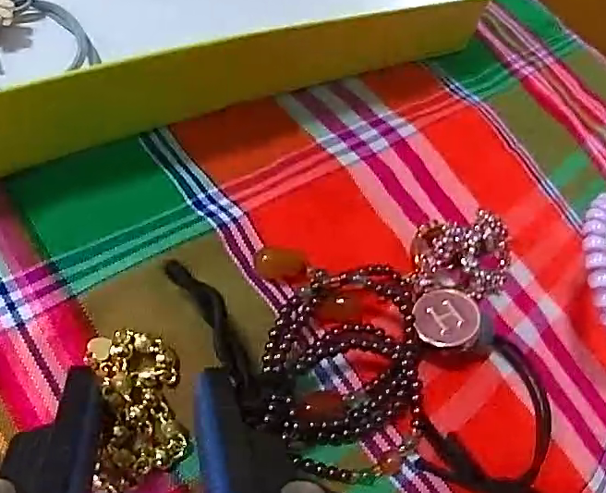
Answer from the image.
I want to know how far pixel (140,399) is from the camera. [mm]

117 mm

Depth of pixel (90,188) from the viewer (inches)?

5.8 in

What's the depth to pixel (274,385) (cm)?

12.7 cm

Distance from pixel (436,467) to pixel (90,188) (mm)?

119 mm

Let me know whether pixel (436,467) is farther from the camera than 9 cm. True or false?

True

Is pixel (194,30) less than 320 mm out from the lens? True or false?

True

